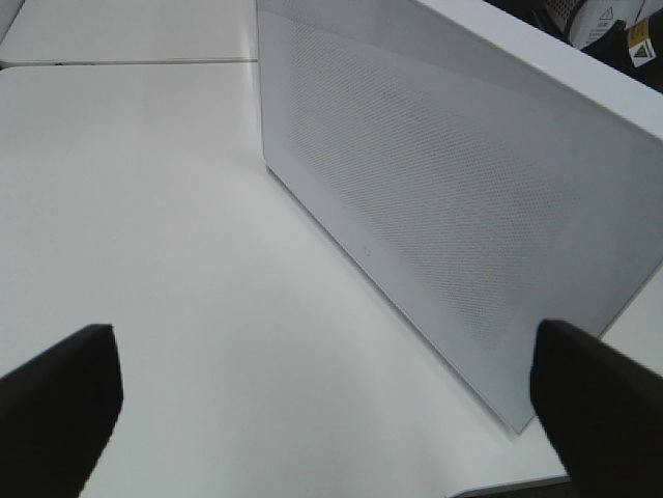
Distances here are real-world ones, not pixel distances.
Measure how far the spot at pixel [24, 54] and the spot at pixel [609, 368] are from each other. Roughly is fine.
roughly 0.75 metres
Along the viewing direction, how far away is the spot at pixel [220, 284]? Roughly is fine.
roughly 0.44 metres
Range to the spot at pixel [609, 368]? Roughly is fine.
roughly 0.09 metres
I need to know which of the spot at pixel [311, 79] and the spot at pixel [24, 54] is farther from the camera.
the spot at pixel [24, 54]
